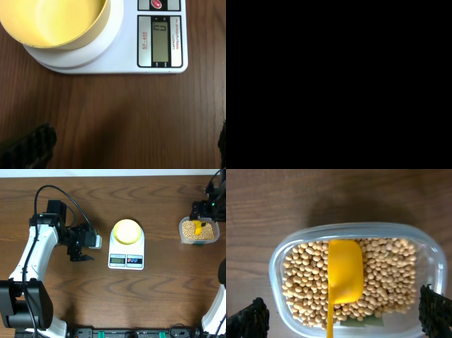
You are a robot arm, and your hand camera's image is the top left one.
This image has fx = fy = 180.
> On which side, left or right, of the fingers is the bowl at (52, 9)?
Hmm, left.
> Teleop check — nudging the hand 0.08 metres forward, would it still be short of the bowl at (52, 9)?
Yes
